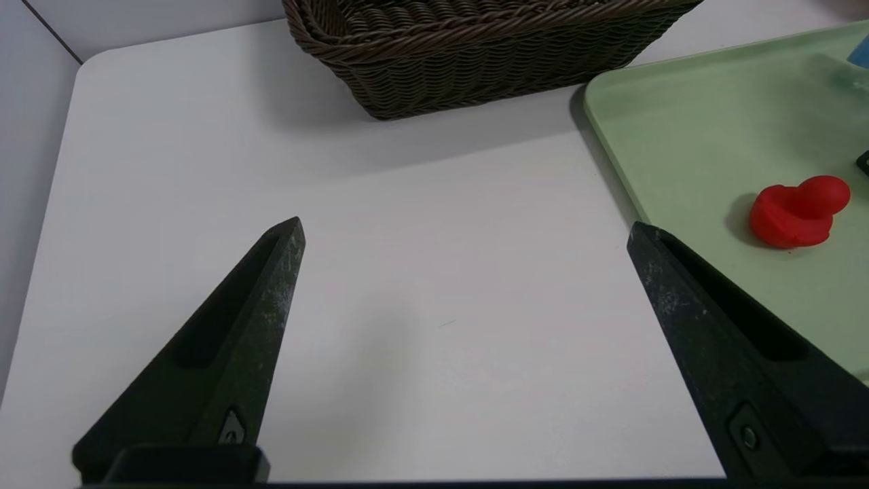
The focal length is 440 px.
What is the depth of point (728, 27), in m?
0.40
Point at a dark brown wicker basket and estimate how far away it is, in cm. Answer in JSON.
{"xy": [474, 53], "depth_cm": 29.3}
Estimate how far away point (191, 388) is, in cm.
6.7
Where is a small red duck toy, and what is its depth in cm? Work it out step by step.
Location: (797, 210)
Edges: (795, 187), (808, 246)
Size in pixels = sqrt((808 - 795)^2 + (246 - 187)^2) = 60 px
Physical size ≈ 3.8 cm
Distance = focal length * physical size / size in pixels = 440 * 3.8 / 60 = 27.9 cm
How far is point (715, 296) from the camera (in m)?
0.09
